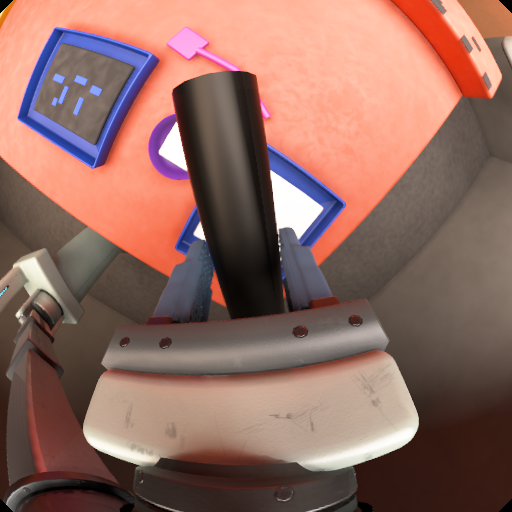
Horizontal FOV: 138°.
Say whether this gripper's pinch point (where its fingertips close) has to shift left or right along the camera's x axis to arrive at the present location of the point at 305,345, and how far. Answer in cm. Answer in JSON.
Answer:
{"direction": "right", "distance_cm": 2.2}

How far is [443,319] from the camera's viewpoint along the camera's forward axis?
1.09m

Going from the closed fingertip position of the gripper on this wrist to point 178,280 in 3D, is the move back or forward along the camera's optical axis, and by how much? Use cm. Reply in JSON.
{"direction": "back", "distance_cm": 4.6}

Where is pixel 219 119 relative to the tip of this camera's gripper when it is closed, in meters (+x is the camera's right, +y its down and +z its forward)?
(-0.010, -0.063, -0.065)

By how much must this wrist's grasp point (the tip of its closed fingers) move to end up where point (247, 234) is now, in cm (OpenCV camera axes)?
(0.3, -0.8, -2.9)

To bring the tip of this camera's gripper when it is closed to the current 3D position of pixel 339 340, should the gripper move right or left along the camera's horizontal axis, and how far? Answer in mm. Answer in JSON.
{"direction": "right", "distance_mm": 32}

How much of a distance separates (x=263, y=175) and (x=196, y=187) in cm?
3.9

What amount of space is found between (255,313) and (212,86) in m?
0.15

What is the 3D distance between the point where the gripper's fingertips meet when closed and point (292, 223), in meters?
0.43

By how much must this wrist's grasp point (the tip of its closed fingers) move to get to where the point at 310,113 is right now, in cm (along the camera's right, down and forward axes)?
(14.1, -34.2, 27.1)

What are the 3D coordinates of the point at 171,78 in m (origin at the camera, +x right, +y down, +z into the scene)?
(-0.204, -0.429, 0.359)

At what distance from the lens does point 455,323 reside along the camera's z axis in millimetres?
985

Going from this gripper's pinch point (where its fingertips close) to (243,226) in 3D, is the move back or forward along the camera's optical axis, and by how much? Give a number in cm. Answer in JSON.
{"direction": "back", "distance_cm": 3.3}

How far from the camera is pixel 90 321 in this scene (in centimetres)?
153.3

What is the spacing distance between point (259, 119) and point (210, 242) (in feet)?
0.27

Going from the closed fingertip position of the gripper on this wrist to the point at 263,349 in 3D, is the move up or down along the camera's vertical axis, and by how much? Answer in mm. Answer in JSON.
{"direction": "down", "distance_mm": 31}

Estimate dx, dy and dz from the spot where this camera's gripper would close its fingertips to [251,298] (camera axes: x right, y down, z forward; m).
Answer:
(0.005, 0.034, -0.004)

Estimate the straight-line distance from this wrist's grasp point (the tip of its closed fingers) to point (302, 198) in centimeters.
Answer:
41.9

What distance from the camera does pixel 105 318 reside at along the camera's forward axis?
66.06 inches

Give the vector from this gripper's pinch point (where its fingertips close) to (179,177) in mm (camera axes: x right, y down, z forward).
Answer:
(-172, -181, 304)
